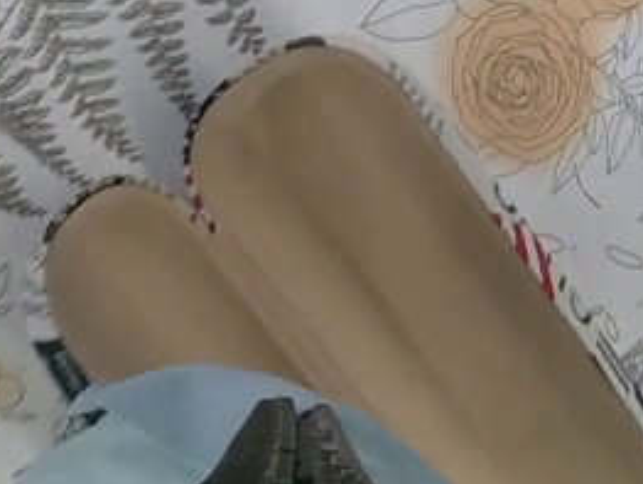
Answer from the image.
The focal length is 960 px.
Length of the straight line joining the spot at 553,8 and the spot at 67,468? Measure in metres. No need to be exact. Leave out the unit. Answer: 0.17
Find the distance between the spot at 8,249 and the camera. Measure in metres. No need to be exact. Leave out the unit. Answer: 0.22
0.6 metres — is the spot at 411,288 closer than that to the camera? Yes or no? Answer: yes
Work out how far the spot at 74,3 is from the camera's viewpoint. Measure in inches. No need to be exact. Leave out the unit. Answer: 9
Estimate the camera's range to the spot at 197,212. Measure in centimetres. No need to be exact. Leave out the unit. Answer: 22
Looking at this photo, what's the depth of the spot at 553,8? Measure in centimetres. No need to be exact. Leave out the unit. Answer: 25
